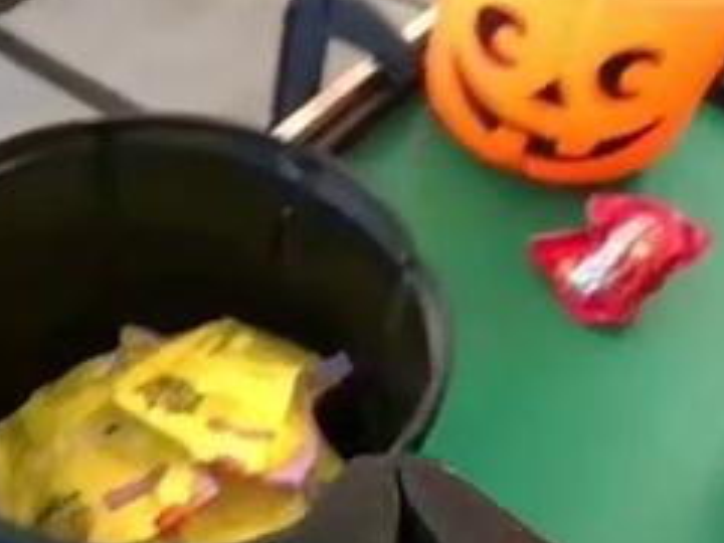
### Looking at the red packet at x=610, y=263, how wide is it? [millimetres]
73 millimetres.

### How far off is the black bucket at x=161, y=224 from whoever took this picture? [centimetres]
36.9 centimetres.

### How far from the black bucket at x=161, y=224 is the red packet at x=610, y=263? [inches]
9.2 inches.

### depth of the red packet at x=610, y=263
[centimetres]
48.2 centimetres.

